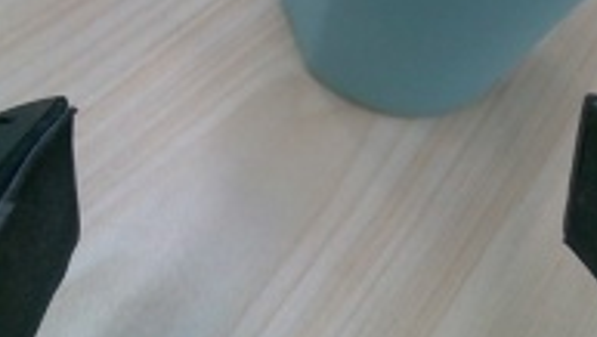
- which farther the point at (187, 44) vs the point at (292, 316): the point at (187, 44)
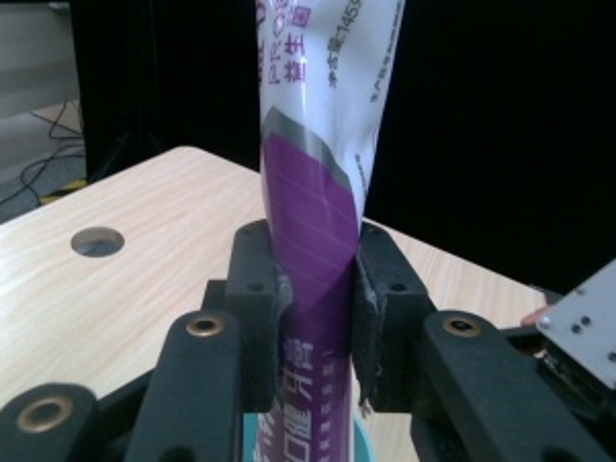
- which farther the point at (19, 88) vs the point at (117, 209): the point at (19, 88)
